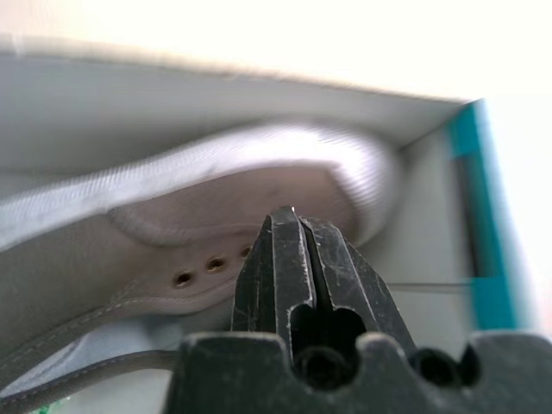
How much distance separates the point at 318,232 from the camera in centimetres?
8.1

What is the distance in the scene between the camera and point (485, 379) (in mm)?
51

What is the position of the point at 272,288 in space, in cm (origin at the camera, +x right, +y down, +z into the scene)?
(0.0, 1.5, 6.5)

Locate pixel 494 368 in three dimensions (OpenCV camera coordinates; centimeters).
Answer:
(3.5, 2.5, 5.3)

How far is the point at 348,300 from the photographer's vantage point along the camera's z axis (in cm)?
6.5

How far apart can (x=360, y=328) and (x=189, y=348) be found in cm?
3.1

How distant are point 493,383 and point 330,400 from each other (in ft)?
0.083

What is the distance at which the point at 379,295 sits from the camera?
0.068 meters

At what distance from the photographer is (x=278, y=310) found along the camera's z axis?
6.1cm

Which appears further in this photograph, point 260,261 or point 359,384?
point 260,261

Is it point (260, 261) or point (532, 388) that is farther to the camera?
point (260, 261)

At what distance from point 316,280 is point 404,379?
2.5 cm

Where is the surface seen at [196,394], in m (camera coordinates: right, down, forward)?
(-0.011, 0.027, 0.049)

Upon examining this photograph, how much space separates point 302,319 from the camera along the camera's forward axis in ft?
0.208

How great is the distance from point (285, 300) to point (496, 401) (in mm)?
35

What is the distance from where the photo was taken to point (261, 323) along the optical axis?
0.200 ft

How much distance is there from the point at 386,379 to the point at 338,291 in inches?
0.74

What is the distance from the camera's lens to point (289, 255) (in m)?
0.071

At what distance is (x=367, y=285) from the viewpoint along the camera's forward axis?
70 mm
